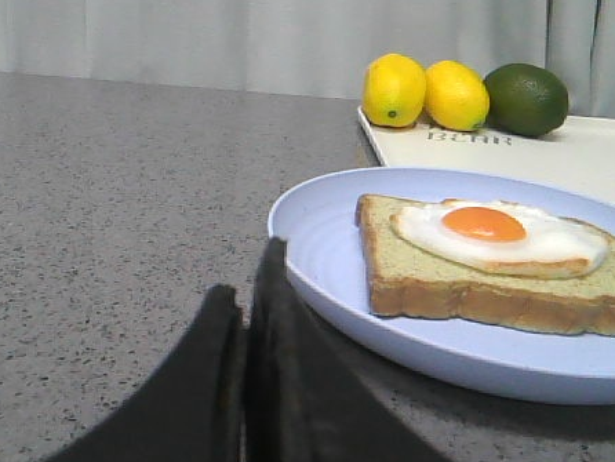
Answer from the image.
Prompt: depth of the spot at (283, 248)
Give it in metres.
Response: 0.135 metres, roughly.

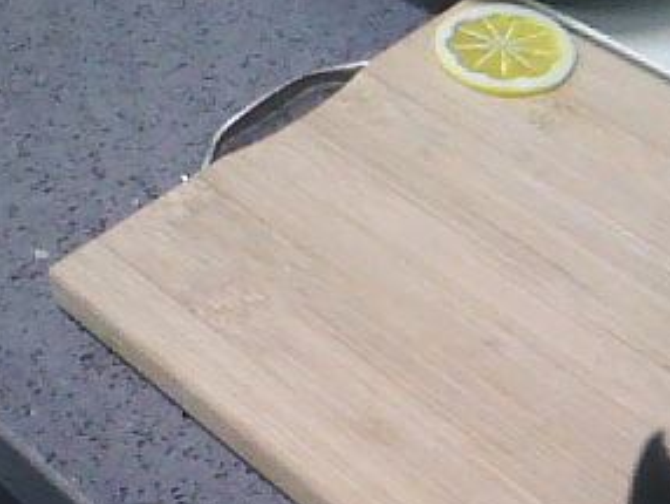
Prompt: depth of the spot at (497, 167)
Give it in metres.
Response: 0.424 metres, roughly.

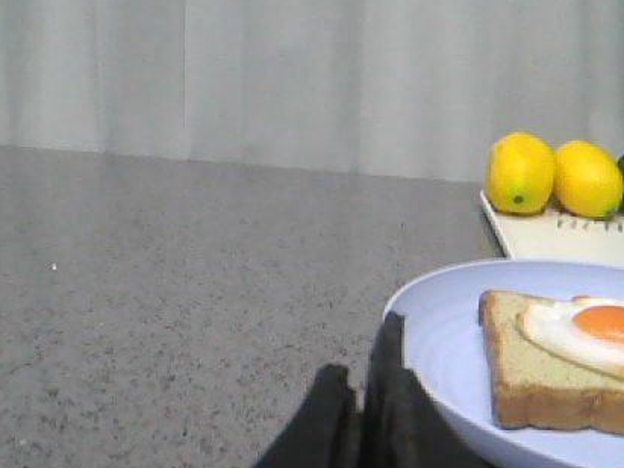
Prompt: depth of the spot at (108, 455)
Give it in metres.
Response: 0.293 metres, roughly.

